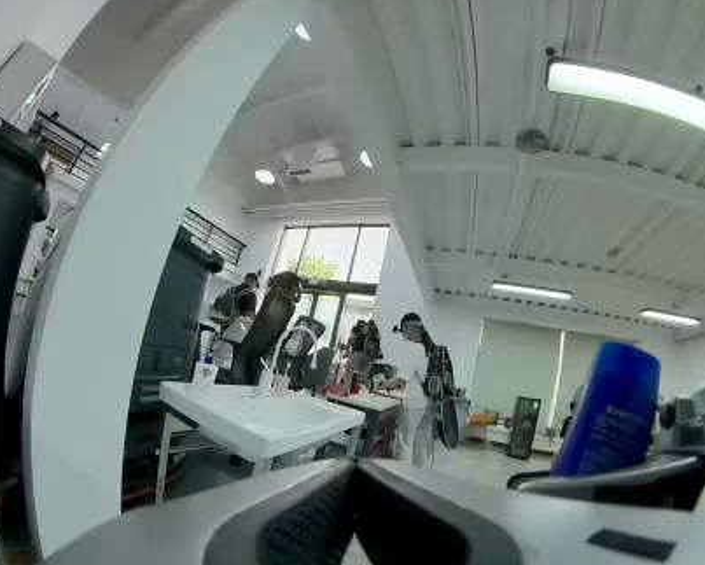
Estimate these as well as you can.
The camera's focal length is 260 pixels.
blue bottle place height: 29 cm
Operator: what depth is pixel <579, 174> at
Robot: 1.66 m.
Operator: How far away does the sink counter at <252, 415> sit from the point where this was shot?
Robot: 0.86 m.
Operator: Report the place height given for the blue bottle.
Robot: The place height given for the blue bottle is 29 cm.
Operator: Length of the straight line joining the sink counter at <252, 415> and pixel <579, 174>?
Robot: 2.66 m.
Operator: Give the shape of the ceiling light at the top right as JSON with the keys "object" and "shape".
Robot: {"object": "ceiling light", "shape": "long bar"}
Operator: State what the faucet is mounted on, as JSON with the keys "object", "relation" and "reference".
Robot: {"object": "faucet", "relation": "on", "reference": "white sink"}
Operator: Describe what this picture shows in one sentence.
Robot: A wide-angle view of a bright, white-walled workshop shows a white sink with a curved faucet, several people wearing gear at work tables, a blue bottle at the right, and dark gripper fingers at the bottom edge.
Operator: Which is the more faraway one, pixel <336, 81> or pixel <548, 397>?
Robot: Pixel <548, 397>.
